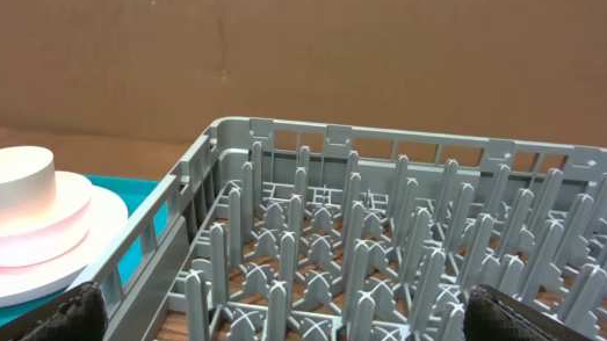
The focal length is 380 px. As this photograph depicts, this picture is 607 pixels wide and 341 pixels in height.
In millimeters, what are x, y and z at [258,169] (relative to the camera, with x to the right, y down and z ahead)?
(-55, -1, 453)

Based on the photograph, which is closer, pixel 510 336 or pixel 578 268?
pixel 510 336

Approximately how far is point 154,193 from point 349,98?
37.1 cm

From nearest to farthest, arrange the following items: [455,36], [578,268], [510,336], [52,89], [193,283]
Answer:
[510,336] → [193,283] → [578,268] → [455,36] → [52,89]

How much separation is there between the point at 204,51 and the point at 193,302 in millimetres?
433

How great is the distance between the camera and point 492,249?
15.91 inches

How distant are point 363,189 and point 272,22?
0.905ft

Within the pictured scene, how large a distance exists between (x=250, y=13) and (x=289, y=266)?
1.291 feet

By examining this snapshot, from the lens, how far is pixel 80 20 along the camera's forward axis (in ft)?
1.822

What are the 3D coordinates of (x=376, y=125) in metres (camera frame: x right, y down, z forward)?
(0.115, -0.071, 0.602)

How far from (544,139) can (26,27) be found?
2.720ft

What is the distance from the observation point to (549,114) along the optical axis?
0.575 meters

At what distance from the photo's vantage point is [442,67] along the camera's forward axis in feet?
1.823

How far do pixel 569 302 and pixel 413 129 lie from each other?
346 mm

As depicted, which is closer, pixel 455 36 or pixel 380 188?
pixel 380 188

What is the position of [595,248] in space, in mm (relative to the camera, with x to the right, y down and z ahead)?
(310, 83, 415)

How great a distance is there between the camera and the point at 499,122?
0.585m

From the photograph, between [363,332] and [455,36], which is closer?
[363,332]

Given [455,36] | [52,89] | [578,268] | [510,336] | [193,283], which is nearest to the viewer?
[510,336]

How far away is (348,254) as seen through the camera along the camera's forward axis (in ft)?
1.142

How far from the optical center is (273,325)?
9.78 inches

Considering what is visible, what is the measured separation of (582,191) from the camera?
45.3 cm

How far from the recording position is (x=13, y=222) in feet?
1.040
